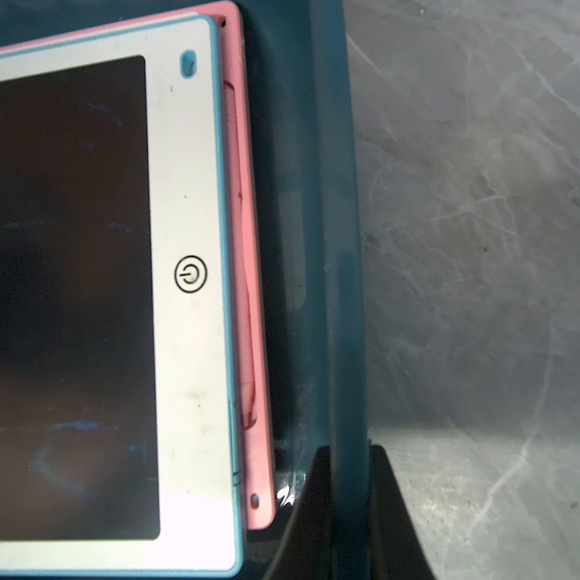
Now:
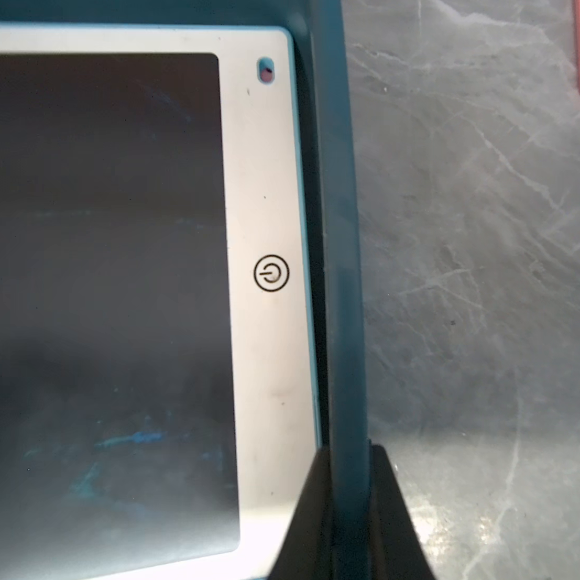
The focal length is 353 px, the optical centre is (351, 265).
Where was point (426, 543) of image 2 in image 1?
[451, 463]
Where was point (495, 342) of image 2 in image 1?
[529, 269]
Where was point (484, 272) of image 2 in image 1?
[520, 198]
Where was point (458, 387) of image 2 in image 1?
[489, 313]
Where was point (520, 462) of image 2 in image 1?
[550, 389]
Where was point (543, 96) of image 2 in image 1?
out of view
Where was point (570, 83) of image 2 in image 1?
out of view
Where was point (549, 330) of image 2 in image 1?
out of view
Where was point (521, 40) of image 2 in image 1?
out of view
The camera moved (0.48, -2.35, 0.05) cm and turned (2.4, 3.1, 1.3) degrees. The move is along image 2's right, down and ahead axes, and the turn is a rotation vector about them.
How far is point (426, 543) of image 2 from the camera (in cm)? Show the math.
Same point in image 1: (451, 463)
Lens distortion: small, but non-square pixels can throw off triangulation
Depth ~ 13.9 cm
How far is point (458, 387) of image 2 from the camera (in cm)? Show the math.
Same point in image 1: (489, 313)
Lens distortion: small, but non-square pixels can throw off triangulation
Depth ~ 14.5 cm
